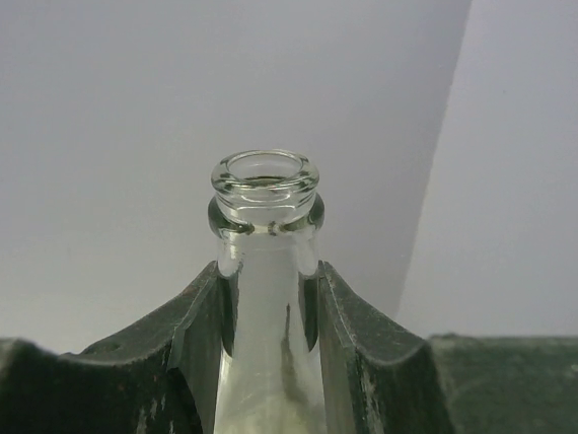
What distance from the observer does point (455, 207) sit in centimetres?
53.8

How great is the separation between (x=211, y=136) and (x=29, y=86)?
229 millimetres

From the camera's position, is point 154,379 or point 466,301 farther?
point 466,301

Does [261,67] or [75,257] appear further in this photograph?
[75,257]

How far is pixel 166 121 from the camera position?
1.731 ft

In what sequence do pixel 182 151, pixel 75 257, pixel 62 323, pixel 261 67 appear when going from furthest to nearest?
pixel 62 323 > pixel 75 257 > pixel 182 151 > pixel 261 67

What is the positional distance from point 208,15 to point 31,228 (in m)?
0.395

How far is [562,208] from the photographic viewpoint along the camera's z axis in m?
0.429

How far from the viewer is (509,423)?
3.0 cm

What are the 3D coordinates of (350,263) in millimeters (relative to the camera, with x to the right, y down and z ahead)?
(102, 77, 661)

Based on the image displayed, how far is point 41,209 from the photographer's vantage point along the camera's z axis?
565 millimetres

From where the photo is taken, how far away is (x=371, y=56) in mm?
510

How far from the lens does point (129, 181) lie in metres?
0.560

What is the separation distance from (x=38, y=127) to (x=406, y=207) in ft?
1.743

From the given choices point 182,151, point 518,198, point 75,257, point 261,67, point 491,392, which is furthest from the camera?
point 75,257

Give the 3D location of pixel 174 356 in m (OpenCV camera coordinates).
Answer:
(-0.021, 0.026, 0.073)

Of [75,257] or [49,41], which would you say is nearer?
[49,41]

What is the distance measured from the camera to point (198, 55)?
0.494 meters

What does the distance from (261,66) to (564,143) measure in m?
0.364

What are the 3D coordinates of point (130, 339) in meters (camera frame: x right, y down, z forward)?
(-0.032, 0.024, 0.079)

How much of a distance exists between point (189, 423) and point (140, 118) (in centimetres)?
50.2

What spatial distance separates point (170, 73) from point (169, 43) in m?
0.036

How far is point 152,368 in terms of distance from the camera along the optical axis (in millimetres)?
62
